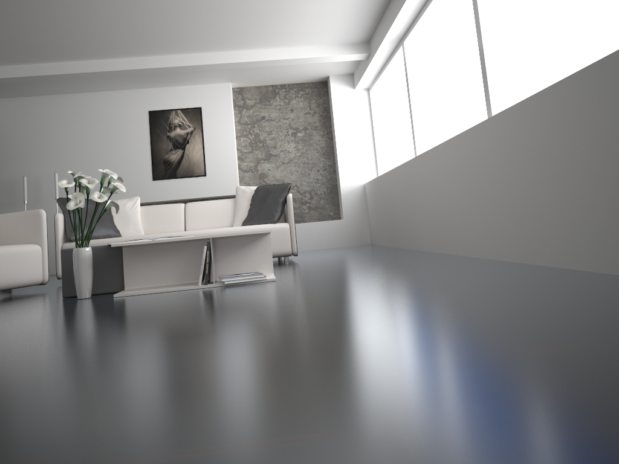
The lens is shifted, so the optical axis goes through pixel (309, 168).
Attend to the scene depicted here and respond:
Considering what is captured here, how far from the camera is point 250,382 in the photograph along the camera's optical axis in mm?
1081

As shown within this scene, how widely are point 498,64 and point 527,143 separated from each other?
3.68 ft

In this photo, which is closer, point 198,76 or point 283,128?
point 198,76

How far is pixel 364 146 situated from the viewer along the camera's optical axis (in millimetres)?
7730

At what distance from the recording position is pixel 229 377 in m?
1.14

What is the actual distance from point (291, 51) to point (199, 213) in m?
2.27

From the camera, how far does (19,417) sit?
0.99m

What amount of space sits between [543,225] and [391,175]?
3.27 m

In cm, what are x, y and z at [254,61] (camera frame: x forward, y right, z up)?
(643, -67, 128)

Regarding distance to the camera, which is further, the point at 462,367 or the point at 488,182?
the point at 488,182

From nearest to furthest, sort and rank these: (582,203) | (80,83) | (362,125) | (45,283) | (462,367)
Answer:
(462,367) < (582,203) < (45,283) < (80,83) < (362,125)

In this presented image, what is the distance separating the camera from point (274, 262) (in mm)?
5289

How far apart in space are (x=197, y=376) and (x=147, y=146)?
22.0ft

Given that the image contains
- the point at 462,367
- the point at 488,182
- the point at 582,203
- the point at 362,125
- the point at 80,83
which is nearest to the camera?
the point at 462,367

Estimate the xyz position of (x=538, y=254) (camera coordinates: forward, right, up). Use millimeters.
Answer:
(2781, 1199, -452)

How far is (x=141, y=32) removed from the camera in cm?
558

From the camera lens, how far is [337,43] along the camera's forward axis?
21.2 ft

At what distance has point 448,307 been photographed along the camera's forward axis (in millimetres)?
1749

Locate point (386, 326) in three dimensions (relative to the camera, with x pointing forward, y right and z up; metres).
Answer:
(1.53, 0.22, -0.46)

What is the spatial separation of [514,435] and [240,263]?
2938 millimetres

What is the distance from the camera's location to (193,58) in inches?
250

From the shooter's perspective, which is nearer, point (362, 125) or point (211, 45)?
point (211, 45)

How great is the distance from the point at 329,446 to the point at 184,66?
6039mm
